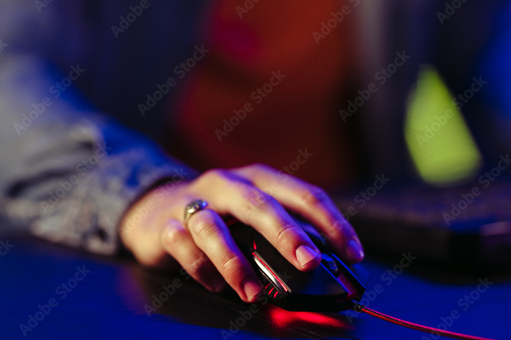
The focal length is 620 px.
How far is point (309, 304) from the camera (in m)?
0.394
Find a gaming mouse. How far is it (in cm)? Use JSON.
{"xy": [300, 283], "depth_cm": 39.3}
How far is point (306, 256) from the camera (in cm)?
39.9
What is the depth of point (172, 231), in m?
0.469
